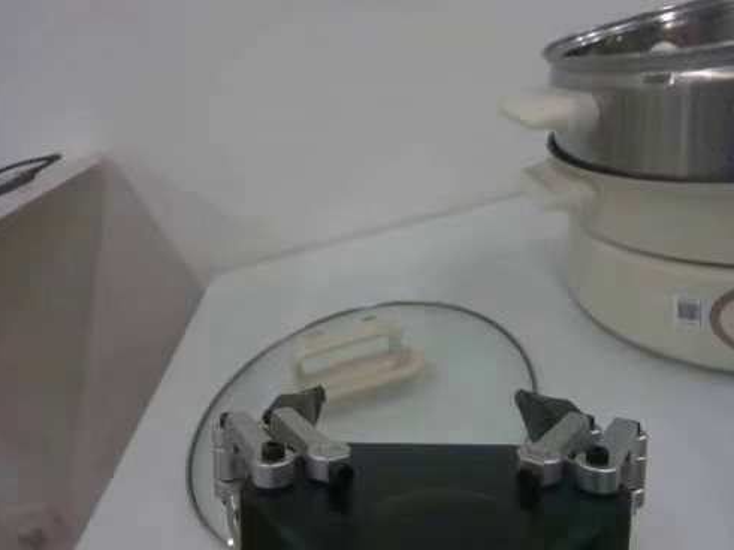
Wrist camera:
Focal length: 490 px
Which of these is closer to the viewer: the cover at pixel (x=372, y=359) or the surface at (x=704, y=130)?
surface at (x=704, y=130)
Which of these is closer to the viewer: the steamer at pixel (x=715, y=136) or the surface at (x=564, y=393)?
steamer at pixel (x=715, y=136)
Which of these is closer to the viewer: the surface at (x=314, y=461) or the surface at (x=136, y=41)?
surface at (x=314, y=461)
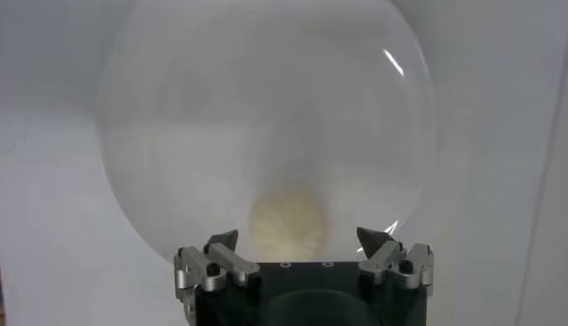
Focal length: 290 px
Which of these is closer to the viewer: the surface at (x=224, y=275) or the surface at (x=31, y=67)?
surface at (x=224, y=275)
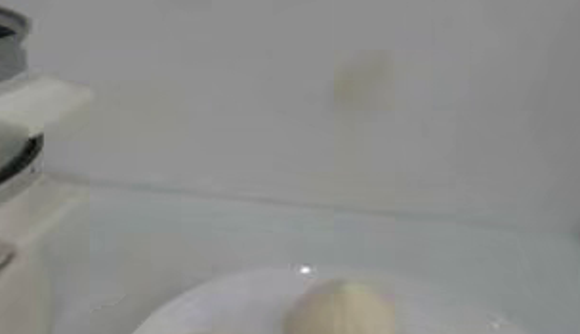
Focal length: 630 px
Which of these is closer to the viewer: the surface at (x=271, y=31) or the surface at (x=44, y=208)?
surface at (x=44, y=208)
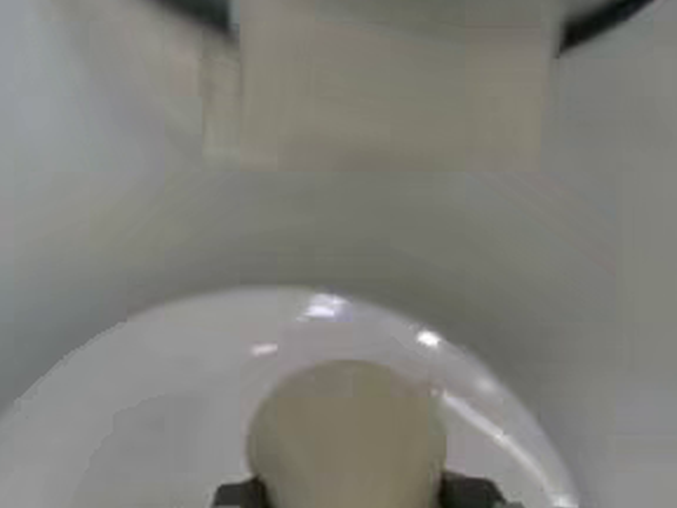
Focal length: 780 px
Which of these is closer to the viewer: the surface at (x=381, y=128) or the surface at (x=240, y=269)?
surface at (x=381, y=128)
